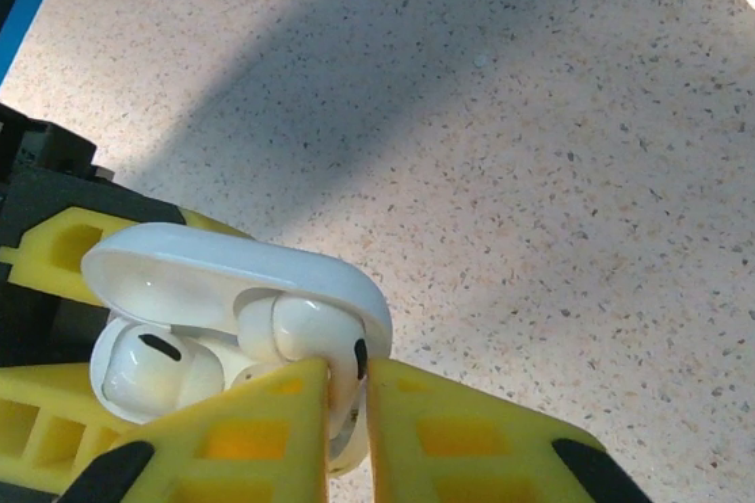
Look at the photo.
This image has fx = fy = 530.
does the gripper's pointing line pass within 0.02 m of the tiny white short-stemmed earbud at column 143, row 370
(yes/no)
no

